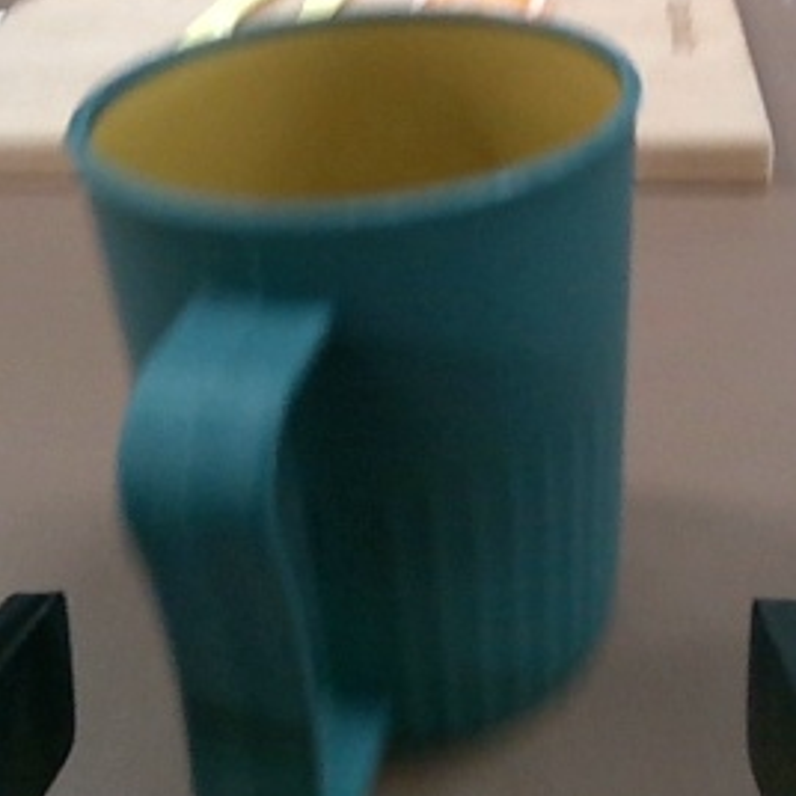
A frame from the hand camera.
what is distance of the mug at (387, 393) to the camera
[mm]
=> 142 millimeters
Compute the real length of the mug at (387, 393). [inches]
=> 4.7 inches
